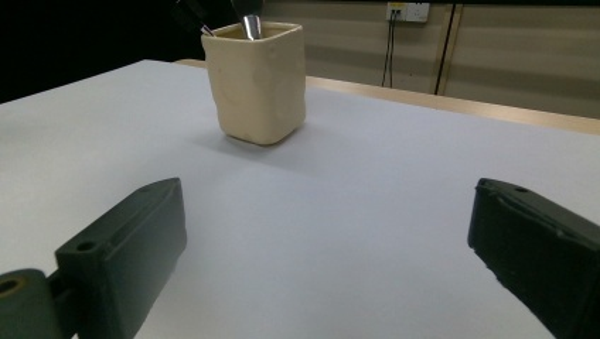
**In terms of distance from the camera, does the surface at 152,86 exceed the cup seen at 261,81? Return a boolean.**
True

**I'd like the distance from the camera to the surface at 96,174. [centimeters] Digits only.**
30.0

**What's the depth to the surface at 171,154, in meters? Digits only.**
0.325

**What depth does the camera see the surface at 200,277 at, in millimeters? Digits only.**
197

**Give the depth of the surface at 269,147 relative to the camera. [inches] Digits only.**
12.8

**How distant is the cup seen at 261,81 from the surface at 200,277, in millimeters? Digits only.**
174

